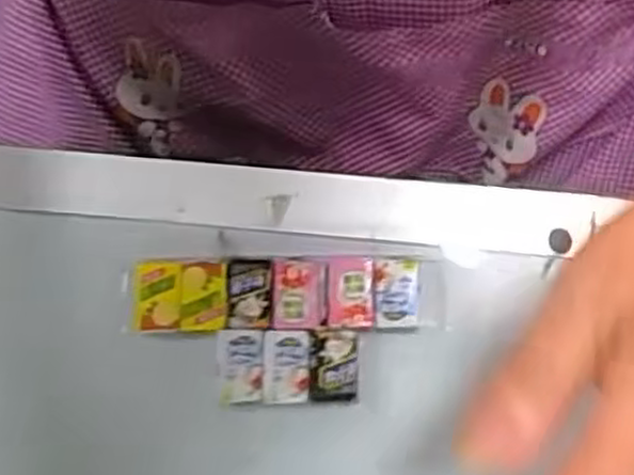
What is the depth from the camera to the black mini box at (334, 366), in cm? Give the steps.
Opposite edges: (334, 330), (334, 403)
True span across the view ≈ 2.7 cm
Span in the image = 403 - 330 = 73 px
Focal length ≈ 800 px
Depth = focal length · true span / span in the image = 800 · 2.7 / 73 = 29.6 cm
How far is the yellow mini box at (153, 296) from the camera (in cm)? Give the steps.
Opposite edges: (156, 260), (156, 333)
True span across the view ≈ 2.7 cm
Span in the image = 333 - 260 = 73 px
Depth = focal length · true span / span in the image = 800 · 2.7 / 73 = 29.6 cm
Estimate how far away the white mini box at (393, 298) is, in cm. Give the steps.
Opposite edges: (397, 257), (397, 331)
True span across the view ≈ 2.8 cm
Span in the image = 331 - 257 = 74 px
Depth = focal length · true span / span in the image = 800 · 2.8 / 74 = 30.3 cm
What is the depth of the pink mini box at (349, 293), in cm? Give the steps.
Opposite edges: (349, 256), (349, 330)
True span across the view ≈ 2.8 cm
Span in the image = 330 - 256 = 74 px
Depth = focal length · true span / span in the image = 800 · 2.8 / 74 = 30.3 cm
